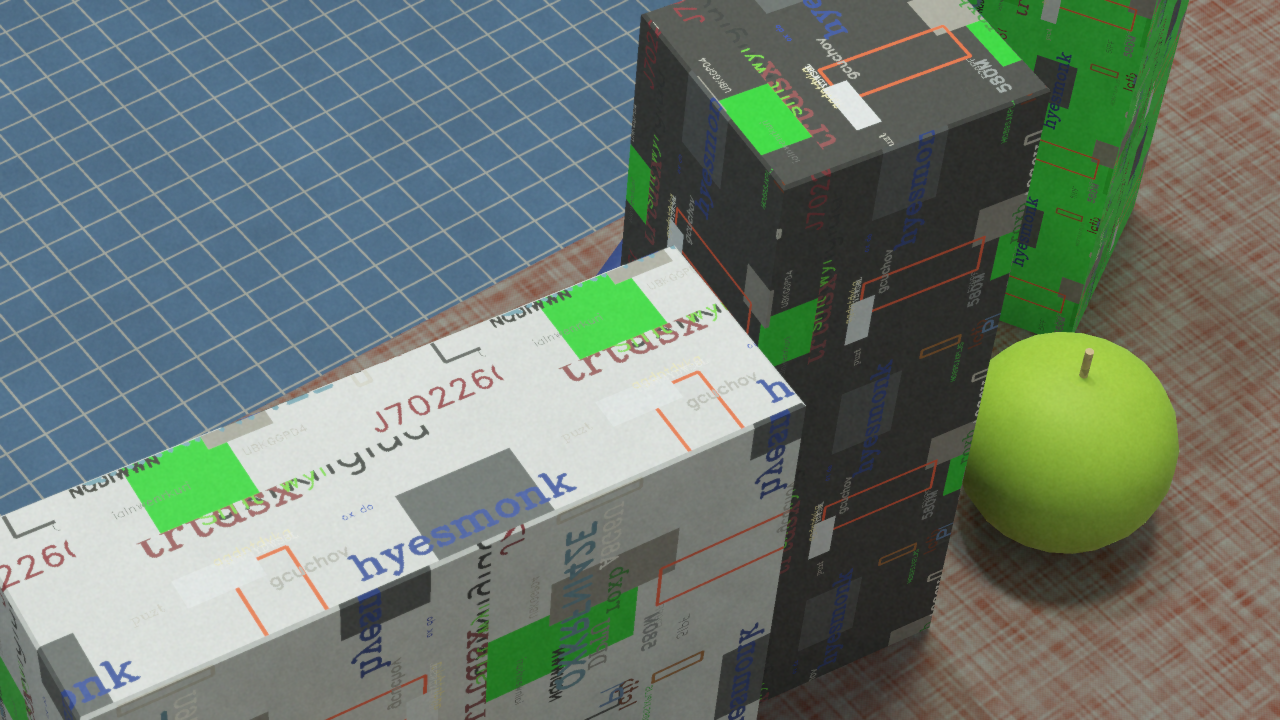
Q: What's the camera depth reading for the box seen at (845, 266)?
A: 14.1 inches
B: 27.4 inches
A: B
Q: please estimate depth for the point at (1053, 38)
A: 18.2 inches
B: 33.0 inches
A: B
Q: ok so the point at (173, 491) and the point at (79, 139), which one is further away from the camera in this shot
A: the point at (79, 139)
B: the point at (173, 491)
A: A
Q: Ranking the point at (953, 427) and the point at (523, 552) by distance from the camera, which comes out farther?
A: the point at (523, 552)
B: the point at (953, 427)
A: B
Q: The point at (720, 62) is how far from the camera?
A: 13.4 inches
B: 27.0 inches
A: B
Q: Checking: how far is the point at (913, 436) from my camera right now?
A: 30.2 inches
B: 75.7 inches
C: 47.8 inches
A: A
